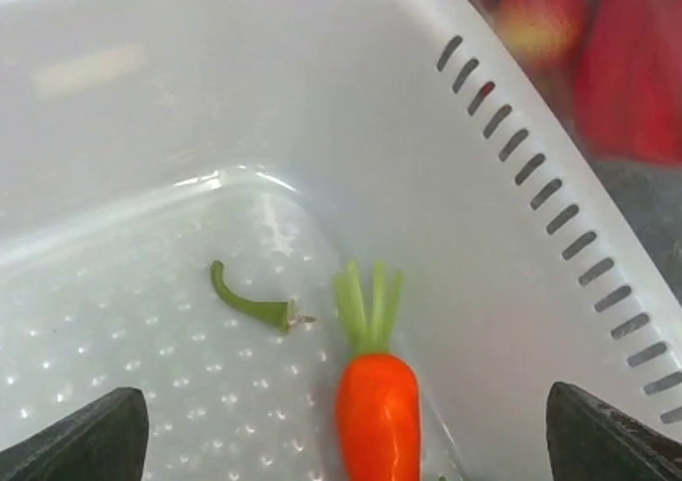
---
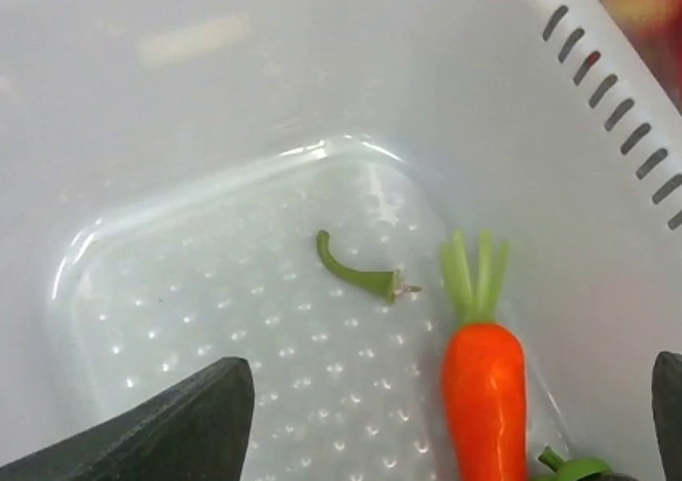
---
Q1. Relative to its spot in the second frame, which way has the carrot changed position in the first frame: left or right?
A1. left

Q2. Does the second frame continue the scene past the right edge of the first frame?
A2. no

